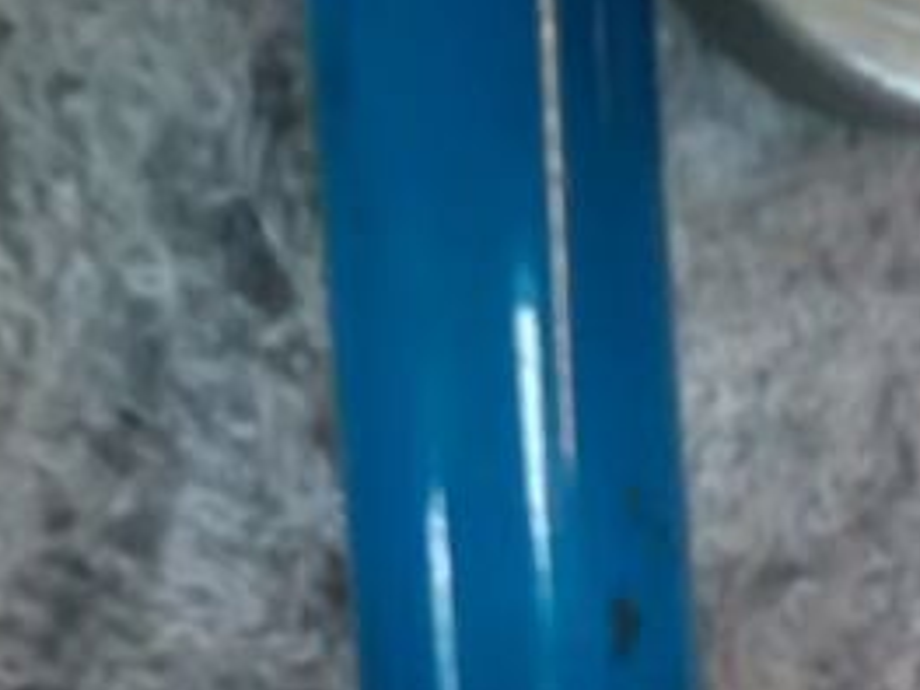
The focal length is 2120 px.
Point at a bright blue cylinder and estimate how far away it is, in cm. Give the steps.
Location: (480, 50)
Edges: (346, 444), (677, 421)
Span in the image = √((677 - 346)² + (444 - 421)²) = 332 px
True span ≈ 1.5 cm
Distance from the camera = focal length × true span / span in the image = 2120 × 1.5 / 332 = 9.6 cm
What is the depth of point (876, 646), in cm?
13.7
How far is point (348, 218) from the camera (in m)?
0.09
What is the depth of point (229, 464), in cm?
13.4
